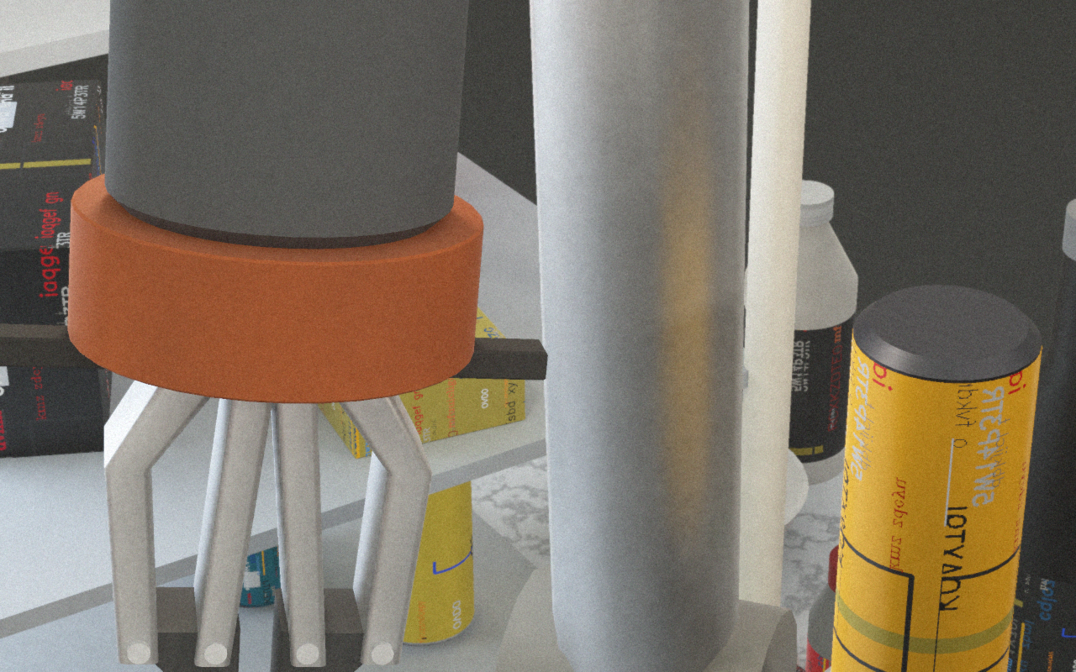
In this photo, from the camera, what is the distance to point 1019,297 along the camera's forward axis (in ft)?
10.280

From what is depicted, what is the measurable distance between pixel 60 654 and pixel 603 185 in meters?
0.578

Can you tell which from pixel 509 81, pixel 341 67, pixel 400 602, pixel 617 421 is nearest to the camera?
pixel 341 67

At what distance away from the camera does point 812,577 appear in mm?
1248

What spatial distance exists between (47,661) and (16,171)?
12.35 inches

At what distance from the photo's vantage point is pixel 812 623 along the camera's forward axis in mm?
1084

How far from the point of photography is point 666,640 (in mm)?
795

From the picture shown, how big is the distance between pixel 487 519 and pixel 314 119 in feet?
2.903

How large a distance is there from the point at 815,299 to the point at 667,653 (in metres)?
0.500

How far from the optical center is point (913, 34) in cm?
394.7

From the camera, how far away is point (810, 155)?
3.530m

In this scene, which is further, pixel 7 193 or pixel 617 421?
pixel 7 193

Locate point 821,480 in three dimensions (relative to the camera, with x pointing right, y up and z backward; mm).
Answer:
(157, -80, -1328)

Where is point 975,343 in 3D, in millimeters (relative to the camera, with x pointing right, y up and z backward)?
(122, -2, -665)

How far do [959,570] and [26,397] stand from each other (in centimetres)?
40.4

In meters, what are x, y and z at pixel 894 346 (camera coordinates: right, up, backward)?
(0.099, -0.003, -0.664)

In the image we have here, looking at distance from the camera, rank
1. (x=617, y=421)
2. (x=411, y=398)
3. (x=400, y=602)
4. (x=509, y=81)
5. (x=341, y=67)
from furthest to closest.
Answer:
(x=509, y=81) → (x=411, y=398) → (x=617, y=421) → (x=400, y=602) → (x=341, y=67)

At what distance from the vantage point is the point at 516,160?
11.554 feet

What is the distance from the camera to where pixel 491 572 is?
1.240 m

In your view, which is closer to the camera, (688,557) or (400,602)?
(400,602)

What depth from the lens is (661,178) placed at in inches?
27.49
